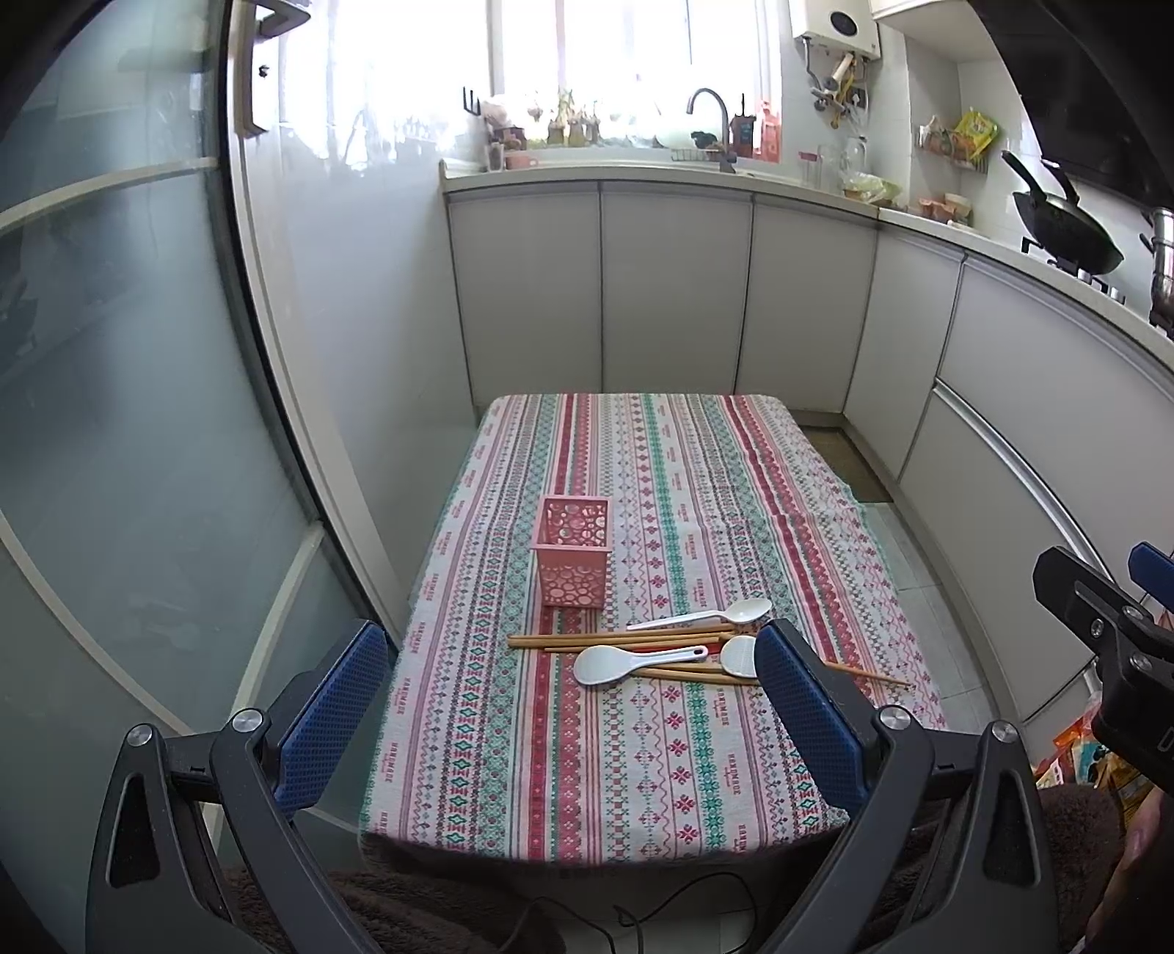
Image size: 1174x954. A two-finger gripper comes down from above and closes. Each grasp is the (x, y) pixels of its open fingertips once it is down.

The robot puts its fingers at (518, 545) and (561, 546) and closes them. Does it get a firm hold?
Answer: Yes

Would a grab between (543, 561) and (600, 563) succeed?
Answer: No

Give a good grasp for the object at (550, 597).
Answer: [[530, 554], [616, 556]]

